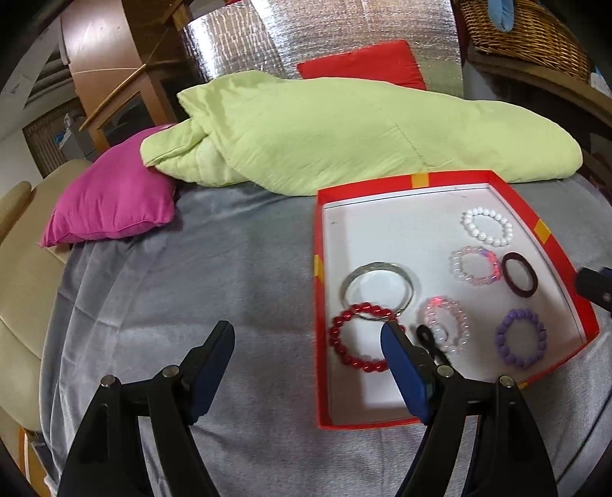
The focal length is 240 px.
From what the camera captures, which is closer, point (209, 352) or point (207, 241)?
point (209, 352)

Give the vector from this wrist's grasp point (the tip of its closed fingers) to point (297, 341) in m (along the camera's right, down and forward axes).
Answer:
(-0.007, 0.037, 0.073)

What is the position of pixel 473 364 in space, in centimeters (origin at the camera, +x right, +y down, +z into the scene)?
(13.1, 8.0, 13.6)

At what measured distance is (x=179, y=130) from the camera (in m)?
0.328

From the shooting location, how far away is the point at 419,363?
0.075 meters

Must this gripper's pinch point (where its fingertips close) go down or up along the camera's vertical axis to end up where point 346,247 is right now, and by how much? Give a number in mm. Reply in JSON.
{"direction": "up", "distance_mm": 52}

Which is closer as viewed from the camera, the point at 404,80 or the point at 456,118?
the point at 456,118

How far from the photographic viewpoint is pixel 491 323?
0.490 feet

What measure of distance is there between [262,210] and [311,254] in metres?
0.141

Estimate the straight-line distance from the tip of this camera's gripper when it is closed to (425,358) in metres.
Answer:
0.071

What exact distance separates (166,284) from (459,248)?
390 mm

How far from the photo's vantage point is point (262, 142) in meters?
0.290

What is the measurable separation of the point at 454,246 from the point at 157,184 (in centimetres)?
48.1

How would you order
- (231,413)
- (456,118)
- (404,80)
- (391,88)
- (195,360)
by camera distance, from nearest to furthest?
(195,360) < (231,413) < (456,118) < (391,88) < (404,80)

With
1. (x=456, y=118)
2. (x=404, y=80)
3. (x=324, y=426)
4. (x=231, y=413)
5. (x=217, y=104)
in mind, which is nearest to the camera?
(x=324, y=426)

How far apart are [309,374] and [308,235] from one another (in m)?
0.170

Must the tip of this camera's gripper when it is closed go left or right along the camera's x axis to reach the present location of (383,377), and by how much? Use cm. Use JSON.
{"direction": "right", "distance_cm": 6.0}

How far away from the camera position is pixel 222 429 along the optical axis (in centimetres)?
15.7

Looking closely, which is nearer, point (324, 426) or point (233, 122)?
point (324, 426)

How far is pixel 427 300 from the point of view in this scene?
0.609 ft

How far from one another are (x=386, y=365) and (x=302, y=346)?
2.99 inches

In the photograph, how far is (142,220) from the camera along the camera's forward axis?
0.357 m

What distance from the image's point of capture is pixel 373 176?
1.012 ft

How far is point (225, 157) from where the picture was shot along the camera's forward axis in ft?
0.992

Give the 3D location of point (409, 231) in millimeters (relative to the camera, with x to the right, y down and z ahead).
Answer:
(117, -36, 245)

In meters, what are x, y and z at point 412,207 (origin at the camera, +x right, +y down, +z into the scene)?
(0.135, -0.070, 0.269)

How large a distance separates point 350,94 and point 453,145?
0.547 ft
